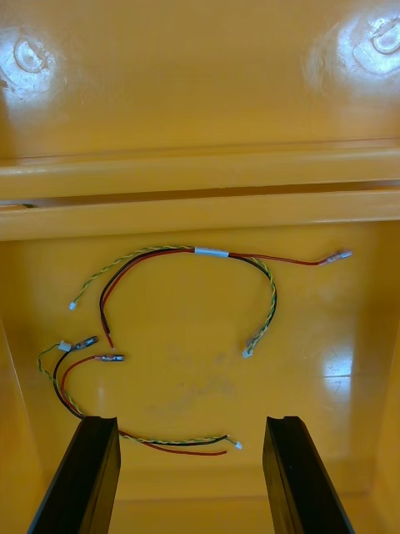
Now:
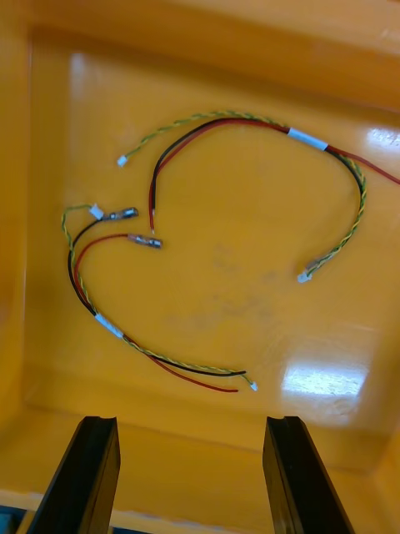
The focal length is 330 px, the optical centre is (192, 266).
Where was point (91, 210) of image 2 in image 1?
[59, 347]
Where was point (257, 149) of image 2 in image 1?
[174, 270]
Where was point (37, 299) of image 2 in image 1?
[38, 421]
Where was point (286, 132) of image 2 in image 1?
[192, 251]
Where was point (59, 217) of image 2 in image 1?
[37, 356]
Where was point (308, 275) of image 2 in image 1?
[249, 352]
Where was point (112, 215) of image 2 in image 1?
[78, 346]
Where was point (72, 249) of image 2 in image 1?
[54, 379]
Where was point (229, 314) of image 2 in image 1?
[197, 394]
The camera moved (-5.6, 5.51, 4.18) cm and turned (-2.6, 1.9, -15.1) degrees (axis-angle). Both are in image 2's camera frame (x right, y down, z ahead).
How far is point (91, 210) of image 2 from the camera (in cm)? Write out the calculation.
Same point in image 1: (59, 347)
Lens distortion: small
With the camera's turn undone = (59, 347) rotated by (2.6, -1.9, 15.1) degrees = (33, 294)
Parallax in y = 294 − 210 = 84 px
Pixels from centre = 294 − 266 = 28 px
Depth = (focal length × move down − pixels from centre × move ahead) ÷ parallax = (330 × 5.51 − 28 × 4.18) ÷ 84 = (1818.3 − 117.04) ÷ 84 = 1701.26 ÷ 84 = 20.3 cm
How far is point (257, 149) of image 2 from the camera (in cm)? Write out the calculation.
Same point in image 1: (174, 270)
Lens distortion: small
With the camera's turn undone = (174, 270) rotated by (2.6, -1.9, 15.1) degrees = (165, 249)
Parallax in y = 249 − 149 = 100 px
Pixels from centre = 249 − 266 = -17 px
Depth = (focal length × move down − pixels from centre × move ahead) ÷ parallax = (330 × 5.51 − (-17) × 4.18) ÷ 100 = (1818.3 − (-71.06)) ÷ 100 = 1889.36 ÷ 100 = 18.9 cm
